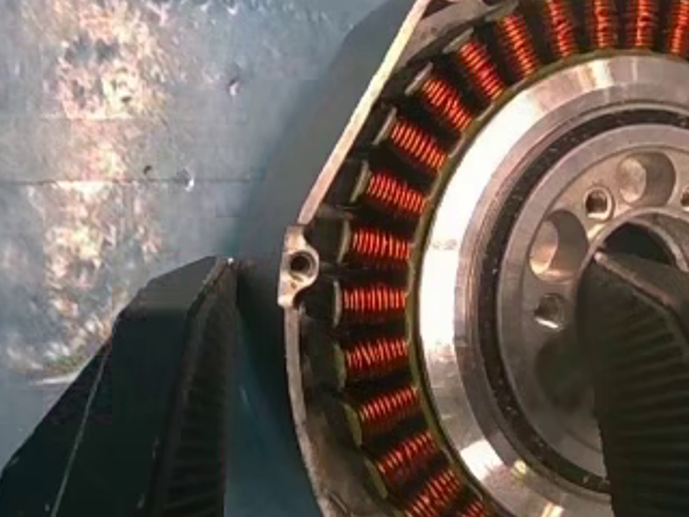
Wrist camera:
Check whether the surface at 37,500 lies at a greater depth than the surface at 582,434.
no
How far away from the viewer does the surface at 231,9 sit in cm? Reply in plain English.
It's about 12.0 cm away.
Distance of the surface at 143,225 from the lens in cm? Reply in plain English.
It's roughly 11.4 cm from the lens.
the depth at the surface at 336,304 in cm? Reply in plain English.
Around 10.2 cm.
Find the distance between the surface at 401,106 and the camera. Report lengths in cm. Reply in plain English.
It's 10.3 cm away.
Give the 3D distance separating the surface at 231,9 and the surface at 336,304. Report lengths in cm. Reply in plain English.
Estimated: 4.8 cm.
